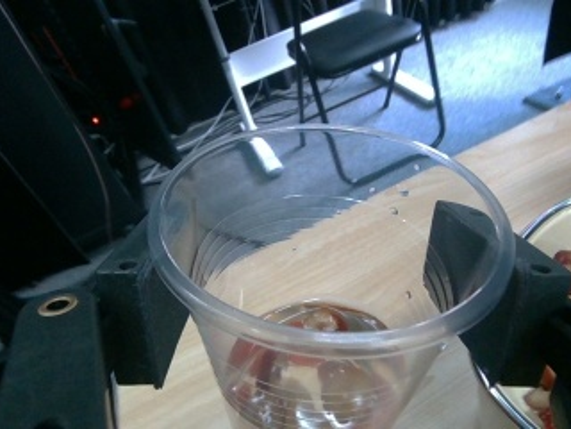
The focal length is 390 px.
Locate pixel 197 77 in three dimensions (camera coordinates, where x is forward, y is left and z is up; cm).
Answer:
(190.2, 43.9, 67.7)

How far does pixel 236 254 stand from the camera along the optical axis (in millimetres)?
133

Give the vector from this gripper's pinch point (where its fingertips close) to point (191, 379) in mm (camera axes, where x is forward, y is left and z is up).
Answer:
(210, 87, -133)

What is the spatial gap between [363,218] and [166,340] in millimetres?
74

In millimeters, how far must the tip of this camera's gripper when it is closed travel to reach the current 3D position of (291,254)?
32

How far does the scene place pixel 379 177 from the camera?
0.393 ft

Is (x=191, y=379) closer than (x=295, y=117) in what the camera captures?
Yes

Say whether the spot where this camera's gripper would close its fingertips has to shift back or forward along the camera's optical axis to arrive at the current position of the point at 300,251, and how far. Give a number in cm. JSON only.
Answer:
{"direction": "forward", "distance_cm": 3.0}

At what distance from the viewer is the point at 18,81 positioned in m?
0.986

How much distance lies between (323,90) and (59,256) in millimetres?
1431

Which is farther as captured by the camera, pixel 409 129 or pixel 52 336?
pixel 409 129

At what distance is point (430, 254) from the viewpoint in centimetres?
10.4

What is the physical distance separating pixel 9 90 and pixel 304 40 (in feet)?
2.951

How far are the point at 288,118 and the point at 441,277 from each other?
5.979ft

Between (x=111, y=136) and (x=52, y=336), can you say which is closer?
(x=52, y=336)

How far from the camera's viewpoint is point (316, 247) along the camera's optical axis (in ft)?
0.466

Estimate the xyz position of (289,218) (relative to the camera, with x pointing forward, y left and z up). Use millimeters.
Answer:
(137, -2, -2)

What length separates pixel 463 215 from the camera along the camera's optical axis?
0.300 ft

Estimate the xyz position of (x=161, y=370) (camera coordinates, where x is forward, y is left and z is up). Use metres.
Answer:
(0.081, 0.026, -0.033)

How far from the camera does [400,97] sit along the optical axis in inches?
68.52

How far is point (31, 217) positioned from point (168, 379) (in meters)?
0.973

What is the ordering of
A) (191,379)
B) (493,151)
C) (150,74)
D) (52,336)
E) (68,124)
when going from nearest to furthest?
1. (52,336)
2. (191,379)
3. (493,151)
4. (68,124)
5. (150,74)

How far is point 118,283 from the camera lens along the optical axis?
0.234 ft

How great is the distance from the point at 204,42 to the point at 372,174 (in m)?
1.917

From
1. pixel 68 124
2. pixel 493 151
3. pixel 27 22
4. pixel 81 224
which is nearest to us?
pixel 493 151

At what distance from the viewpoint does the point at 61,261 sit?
3.853ft

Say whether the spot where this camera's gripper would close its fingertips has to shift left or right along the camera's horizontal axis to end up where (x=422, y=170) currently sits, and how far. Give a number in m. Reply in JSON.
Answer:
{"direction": "right", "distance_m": 0.029}
